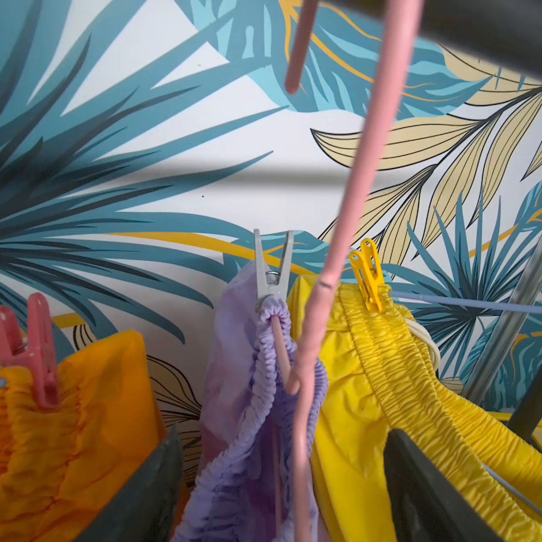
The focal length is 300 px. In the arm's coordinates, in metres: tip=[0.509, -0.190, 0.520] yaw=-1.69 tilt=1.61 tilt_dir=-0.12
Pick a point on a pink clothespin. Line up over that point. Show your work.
Pink clothespin: at (26, 351)
Spot straight below the gripper: (284, 441)
Gap right in the image: about -0.116 m
Gap up in the image: about 0.046 m
Image right, in the arm's axes = (cos(yaw), sin(yaw)) = (cos(-1.69), sin(-1.69)) = (-0.119, -0.993)
Image up, in the arm's axes = (-sin(yaw), cos(yaw)) = (0.993, -0.119)
Move = gap right * image right + gap up * image up = -0.116 * (-0.119, -0.993) + 0.046 * (0.993, -0.119) = (0.059, 0.110) m
Goal = tip + move = (0.509, -0.190) + (0.059, 0.110) = (0.568, -0.080) m
Length of the move = sqrt(0.059^2 + 0.110^2) = 0.125 m
Lined up already (within 0.02 m)? 0.125 >= 0.02, so no
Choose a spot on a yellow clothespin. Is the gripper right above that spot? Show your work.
Yellow clothespin: at (368, 274)
Spot straight below the gripper: (284, 441)
Gap right in the image: about 0.072 m
Gap up in the image: about 0.158 m
Image right, in the arm's axes = (cos(yaw), sin(yaw)) = (cos(-1.69), sin(-1.69)) = (-0.119, -0.993)
Image up, in the arm's axes = (-sin(yaw), cos(yaw)) = (0.993, -0.119)
Move = gap right * image right + gap up * image up = 0.072 * (-0.119, -0.993) + 0.158 * (0.993, -0.119) = (0.148, -0.090) m
Goal = tip + move = (0.509, -0.190) + (0.148, -0.090) = (0.657, -0.280) m
Length of the move = sqrt(0.148^2 + (-0.090)^2) = 0.173 m
Lined up (within 0.02 m)? 0.173 >= 0.02, so no
